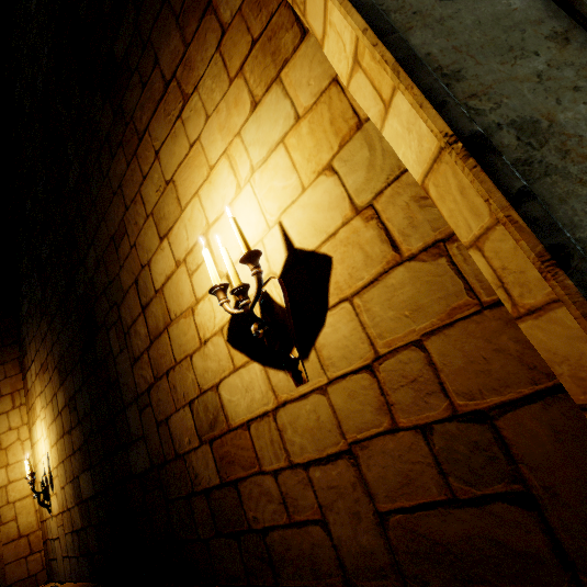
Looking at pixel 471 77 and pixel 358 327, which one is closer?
pixel 471 77

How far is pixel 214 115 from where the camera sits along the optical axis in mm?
2515

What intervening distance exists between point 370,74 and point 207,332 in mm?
1835

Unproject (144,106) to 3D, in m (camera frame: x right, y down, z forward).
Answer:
(-1.34, -1.66, 3.23)

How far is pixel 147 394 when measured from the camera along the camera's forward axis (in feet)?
10.5

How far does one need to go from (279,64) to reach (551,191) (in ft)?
5.40

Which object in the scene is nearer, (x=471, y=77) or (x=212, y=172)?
(x=471, y=77)

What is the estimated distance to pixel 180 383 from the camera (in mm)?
2809

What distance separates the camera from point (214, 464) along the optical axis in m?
2.49

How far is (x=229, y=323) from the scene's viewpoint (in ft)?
7.76

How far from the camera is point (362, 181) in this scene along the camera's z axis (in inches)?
67.0

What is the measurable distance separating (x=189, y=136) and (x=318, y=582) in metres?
3.05

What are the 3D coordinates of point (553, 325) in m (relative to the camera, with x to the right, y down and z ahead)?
(0.81, 0.10, 1.10)

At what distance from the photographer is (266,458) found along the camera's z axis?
2.13 metres

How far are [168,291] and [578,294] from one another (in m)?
2.69

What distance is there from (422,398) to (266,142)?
1.67 meters

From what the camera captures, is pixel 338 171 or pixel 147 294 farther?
pixel 147 294

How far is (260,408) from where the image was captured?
2.16 meters

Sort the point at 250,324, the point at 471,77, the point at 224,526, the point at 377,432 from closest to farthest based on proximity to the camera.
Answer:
the point at 471,77
the point at 377,432
the point at 250,324
the point at 224,526

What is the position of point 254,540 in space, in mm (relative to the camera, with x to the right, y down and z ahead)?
(-262, 1620, 2196)

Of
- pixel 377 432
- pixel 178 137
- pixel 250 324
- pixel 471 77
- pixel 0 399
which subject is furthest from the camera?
pixel 0 399

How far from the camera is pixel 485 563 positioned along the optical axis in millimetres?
1298

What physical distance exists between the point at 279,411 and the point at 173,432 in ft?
4.38
